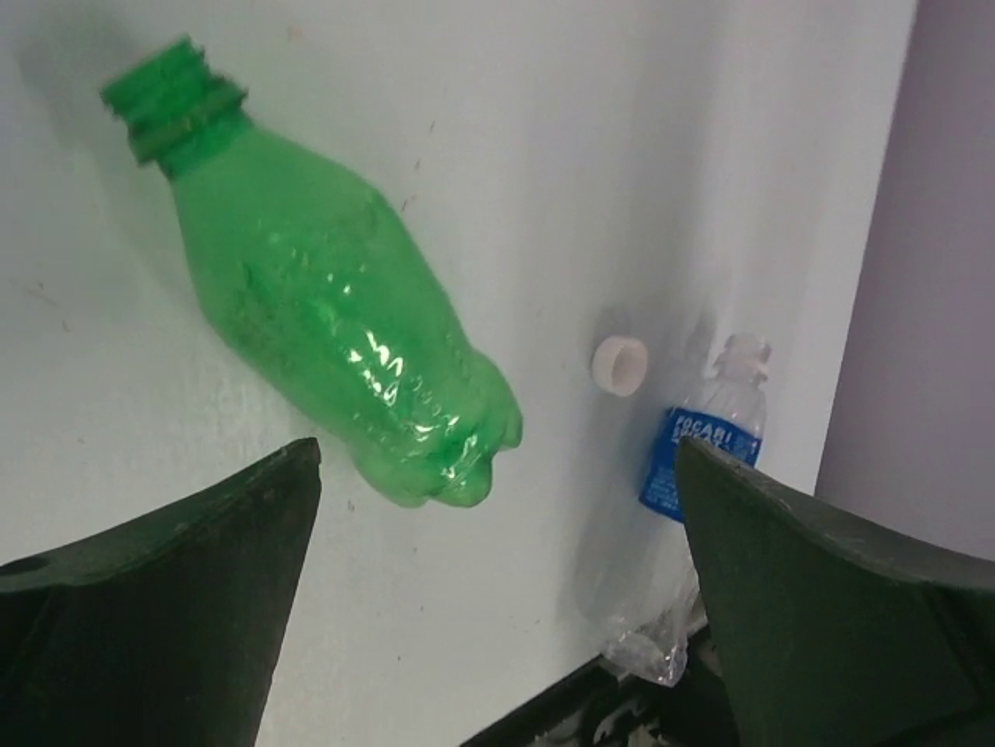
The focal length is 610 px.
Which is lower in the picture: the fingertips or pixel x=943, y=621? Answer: pixel x=943, y=621
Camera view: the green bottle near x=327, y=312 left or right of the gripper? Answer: left
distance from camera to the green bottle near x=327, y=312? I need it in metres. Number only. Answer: 0.165
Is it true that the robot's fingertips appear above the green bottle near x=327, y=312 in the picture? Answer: no
